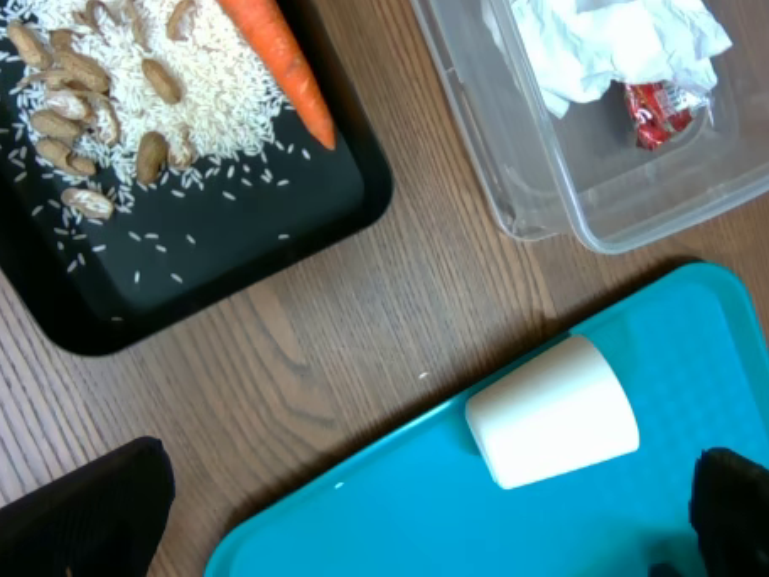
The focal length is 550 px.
Prompt: answer left or right: which way must the carrot seen at (257,29) move to be horizontally centred in the image?
Response: right

Prompt: As the image shows it, is the teal tray seen at (407,512) left or right of the carrot seen at (257,29)?
Response: right

Prompt: The location of the white cup seen at (550,417): how do I move the teal tray seen at (407,512) there, using the camera's left/right, up/down and forward/back? No need to be exact.
Response: right by 3 inches, up by 3 inches and back by 2 inches

Prompt: Which is it in the photo: is the white cup seen at (550,417) to the left or to the right of the black tray seen at (260,231)?
Response: right

Prompt: To get the carrot seen at (257,29) onto the teal tray seen at (407,512), is the required image direction down or up?
Response: down

Prompt: Starting from the black tray seen at (260,231), which way in the image do you go to reach the white cup seen at (550,417): up or down?
Response: down

Prompt: Hey, can you tell me if the white cup seen at (550,417) is narrower than 3 inches? (yes/no)
Response: no

